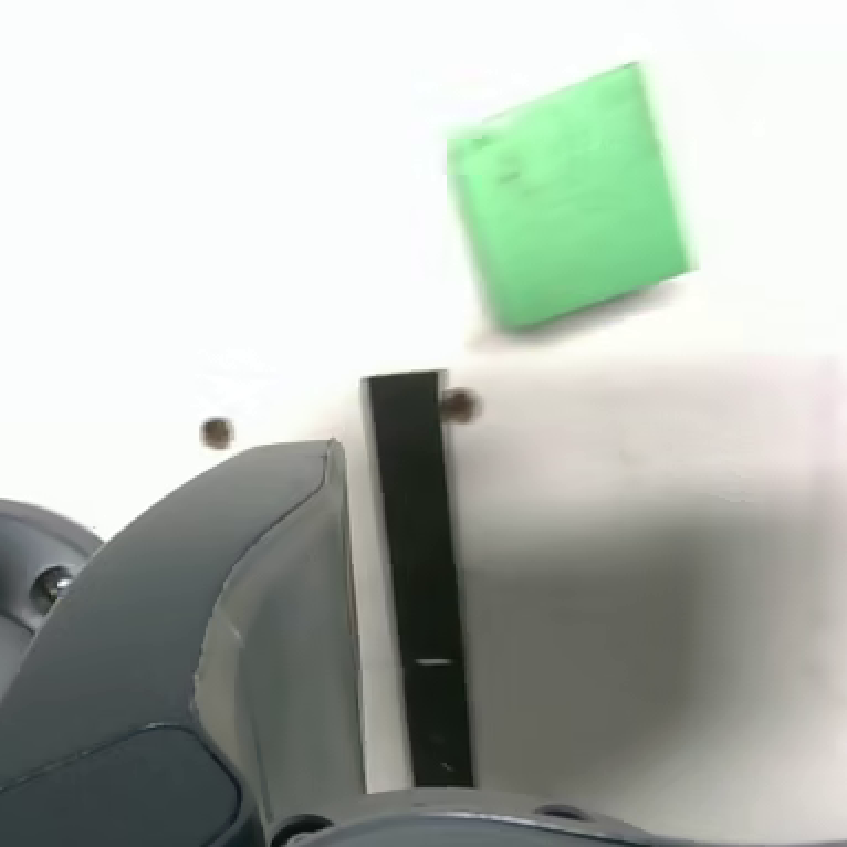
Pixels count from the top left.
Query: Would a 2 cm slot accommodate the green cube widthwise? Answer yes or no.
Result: No.
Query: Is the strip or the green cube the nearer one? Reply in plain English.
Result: It looks like the green cube is nearer.
